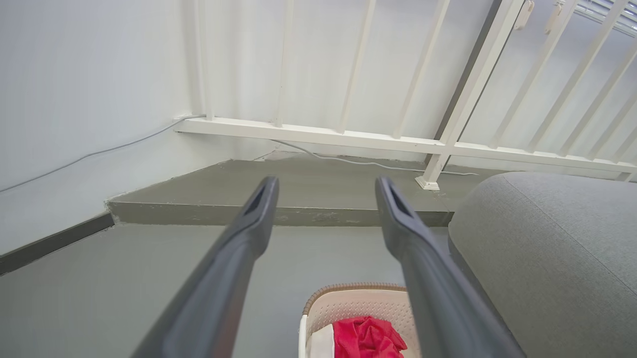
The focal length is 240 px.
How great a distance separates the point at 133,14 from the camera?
47.0cm

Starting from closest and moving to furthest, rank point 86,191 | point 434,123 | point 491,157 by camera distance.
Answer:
point 86,191, point 491,157, point 434,123

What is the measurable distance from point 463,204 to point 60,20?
0.936 meters

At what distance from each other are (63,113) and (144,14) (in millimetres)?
255

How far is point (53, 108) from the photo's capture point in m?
0.432

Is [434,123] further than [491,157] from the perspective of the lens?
Yes

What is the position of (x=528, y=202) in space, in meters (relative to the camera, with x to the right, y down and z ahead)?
(0.436, 0.065, 0.487)

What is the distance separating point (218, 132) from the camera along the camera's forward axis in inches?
26.95

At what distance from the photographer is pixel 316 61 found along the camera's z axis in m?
0.869

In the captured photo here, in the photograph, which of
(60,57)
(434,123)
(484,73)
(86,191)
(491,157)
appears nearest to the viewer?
(60,57)

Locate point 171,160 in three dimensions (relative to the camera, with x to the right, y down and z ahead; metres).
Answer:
(-0.422, -0.030, 0.696)

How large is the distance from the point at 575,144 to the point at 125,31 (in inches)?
60.84

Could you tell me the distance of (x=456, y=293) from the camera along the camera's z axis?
0.059 metres

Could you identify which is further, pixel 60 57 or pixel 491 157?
pixel 491 157

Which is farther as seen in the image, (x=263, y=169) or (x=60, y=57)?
(x=263, y=169)

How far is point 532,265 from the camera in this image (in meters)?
0.438

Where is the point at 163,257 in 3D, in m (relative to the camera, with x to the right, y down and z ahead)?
(-0.379, 0.213, 0.586)

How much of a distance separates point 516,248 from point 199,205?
74.3 centimetres

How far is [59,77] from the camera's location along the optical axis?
0.420 m

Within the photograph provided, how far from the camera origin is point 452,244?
2.158ft

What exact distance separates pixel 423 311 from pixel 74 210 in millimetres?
767

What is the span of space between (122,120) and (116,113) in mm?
21

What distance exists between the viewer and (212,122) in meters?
0.671
